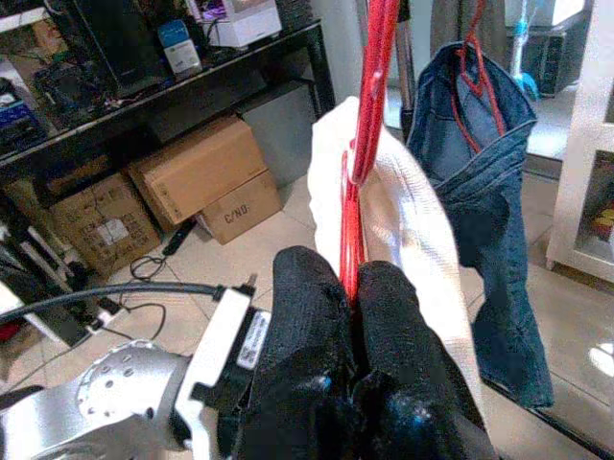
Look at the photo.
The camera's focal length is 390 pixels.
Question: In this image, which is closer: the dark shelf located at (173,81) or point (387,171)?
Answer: Point (387,171)

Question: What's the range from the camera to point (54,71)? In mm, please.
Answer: 1330 millimetres

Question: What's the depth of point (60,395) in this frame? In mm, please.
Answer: 223 millimetres

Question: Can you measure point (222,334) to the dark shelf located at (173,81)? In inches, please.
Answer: 54 inches

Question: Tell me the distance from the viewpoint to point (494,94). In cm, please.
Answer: 48 centimetres

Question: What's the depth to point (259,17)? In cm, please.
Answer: 141 centimetres

